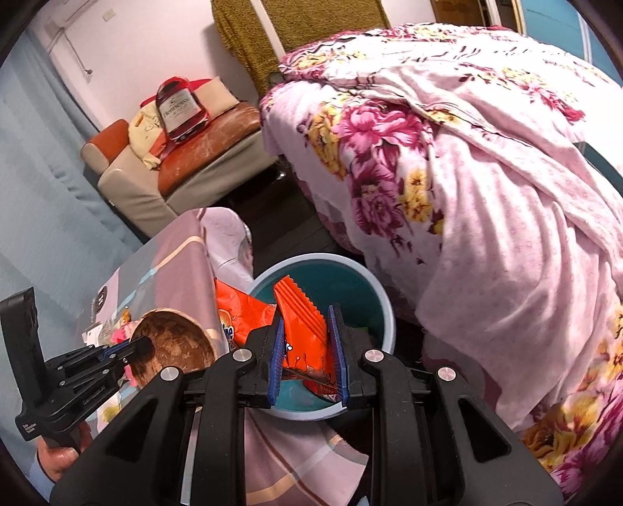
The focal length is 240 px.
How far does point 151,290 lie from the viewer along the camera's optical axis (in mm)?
372

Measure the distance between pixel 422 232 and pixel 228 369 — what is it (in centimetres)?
21.3

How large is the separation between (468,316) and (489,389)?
4.15 inches

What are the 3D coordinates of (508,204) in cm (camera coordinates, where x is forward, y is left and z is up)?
(14.2, -16.4, 3.9)

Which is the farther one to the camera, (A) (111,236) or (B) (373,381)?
(A) (111,236)

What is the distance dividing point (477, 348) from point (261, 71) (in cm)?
170.2

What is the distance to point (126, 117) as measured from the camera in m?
1.129

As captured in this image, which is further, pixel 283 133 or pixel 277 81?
pixel 277 81

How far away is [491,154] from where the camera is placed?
16.2 cm

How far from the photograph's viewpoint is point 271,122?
0.540m

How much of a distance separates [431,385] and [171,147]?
1.568m

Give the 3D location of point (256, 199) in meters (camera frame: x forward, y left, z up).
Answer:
(1.338, 0.299, 0.300)

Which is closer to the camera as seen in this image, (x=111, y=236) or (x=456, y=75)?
(x=456, y=75)

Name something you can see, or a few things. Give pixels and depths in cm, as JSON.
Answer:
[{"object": "orange Ovaltine wrapper", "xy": [308, 331], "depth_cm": 10.9}, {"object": "bin", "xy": [386, 311], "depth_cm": 26.4}]

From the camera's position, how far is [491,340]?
15.4 cm

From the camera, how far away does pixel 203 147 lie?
1.025m

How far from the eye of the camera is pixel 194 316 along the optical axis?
11.87 inches

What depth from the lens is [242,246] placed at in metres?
0.634
